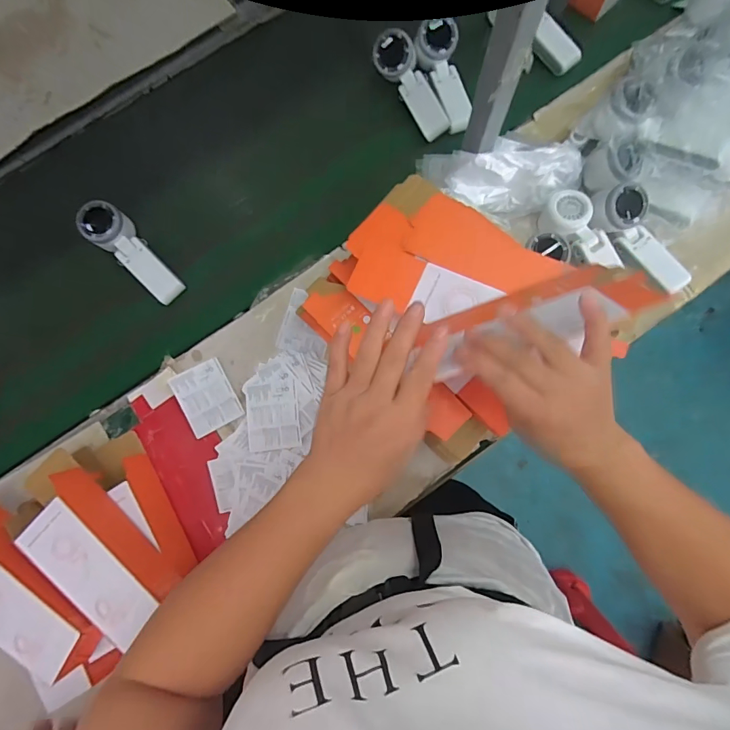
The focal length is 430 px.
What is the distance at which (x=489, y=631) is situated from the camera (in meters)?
0.22

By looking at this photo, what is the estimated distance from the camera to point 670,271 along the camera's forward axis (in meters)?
0.56

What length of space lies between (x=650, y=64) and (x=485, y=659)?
0.67m

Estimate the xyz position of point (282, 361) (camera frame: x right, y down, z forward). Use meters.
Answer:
(-0.112, -0.004, 0.583)

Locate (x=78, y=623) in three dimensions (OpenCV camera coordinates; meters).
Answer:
(-0.297, 0.268, 0.445)

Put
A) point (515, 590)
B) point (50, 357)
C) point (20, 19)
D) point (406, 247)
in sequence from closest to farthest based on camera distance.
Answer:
point (515, 590)
point (406, 247)
point (50, 357)
point (20, 19)

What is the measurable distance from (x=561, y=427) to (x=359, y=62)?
0.63 metres

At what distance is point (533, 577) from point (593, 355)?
0.26 metres

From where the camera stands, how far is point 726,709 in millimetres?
200

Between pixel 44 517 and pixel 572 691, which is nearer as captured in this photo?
pixel 572 691

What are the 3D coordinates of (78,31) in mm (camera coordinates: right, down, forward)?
(-459, -534, 687)

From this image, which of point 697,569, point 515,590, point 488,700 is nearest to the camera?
point 488,700

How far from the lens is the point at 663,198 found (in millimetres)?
599

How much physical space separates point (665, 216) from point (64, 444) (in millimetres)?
849

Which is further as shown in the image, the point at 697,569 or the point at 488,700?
the point at 697,569

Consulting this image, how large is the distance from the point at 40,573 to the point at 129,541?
8.8cm

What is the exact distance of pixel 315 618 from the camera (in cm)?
36.1

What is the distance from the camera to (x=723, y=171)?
53.8 centimetres

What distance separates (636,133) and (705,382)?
1.03m

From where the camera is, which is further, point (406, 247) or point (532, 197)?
point (532, 197)

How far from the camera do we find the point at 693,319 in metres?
1.26

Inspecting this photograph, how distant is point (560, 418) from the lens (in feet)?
0.97

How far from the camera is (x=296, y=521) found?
0.31 metres
